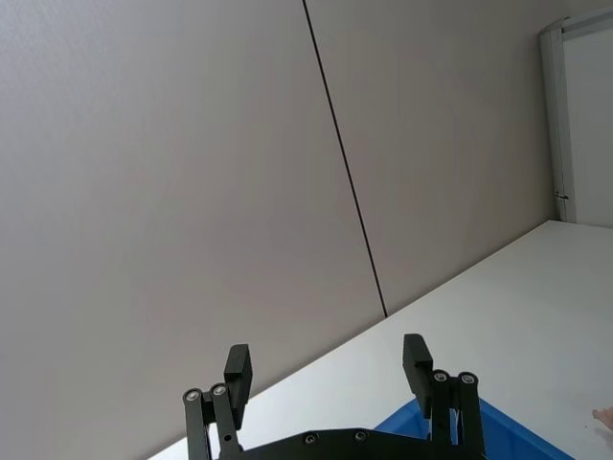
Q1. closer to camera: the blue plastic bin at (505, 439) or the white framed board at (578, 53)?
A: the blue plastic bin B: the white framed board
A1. A

